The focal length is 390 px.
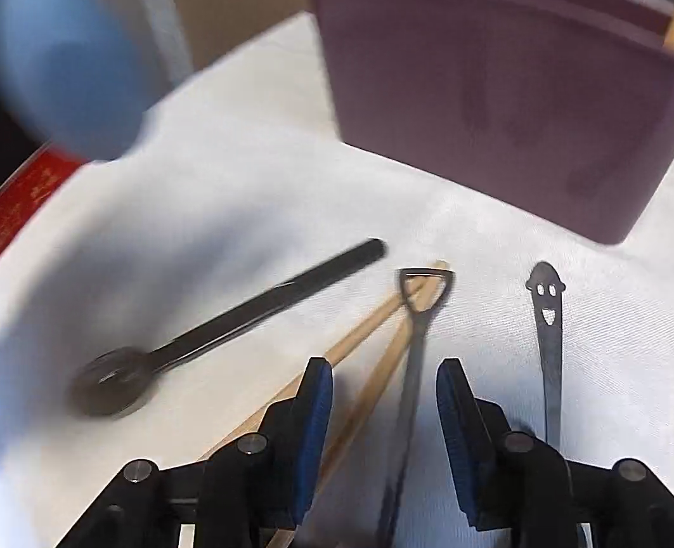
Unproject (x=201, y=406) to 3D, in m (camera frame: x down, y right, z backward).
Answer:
(0.052, -0.054, -0.142)

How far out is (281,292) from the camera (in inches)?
6.42

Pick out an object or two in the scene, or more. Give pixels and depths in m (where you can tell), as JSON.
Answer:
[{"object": "smiley-handled utensil", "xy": [550, 332], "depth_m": 0.133}, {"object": "black spoon", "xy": [182, 344], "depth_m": 0.156}, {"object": "red box", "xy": [11, 211]}, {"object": "dark shovel-handled utensil", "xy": [414, 338], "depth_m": 0.143}, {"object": "white cloth", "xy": [259, 192], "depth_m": 0.205}]

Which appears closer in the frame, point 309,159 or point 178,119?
point 309,159

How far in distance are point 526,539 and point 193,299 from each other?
6.29 inches

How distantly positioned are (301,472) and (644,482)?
0.241ft

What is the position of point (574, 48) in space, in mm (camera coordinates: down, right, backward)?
(-74, 75, -94)

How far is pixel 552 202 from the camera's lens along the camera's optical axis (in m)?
0.152

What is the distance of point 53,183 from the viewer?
49.54 inches

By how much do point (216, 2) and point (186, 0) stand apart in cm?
8.8

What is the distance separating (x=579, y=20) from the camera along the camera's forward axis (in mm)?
85

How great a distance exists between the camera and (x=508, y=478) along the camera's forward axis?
67 mm

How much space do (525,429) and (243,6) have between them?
1.905 ft

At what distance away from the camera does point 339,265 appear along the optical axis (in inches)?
6.55

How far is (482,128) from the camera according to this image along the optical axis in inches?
5.80

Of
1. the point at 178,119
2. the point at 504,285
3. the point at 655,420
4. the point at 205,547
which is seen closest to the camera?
the point at 205,547

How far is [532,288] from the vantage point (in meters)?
0.145

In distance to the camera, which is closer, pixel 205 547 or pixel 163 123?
pixel 205 547
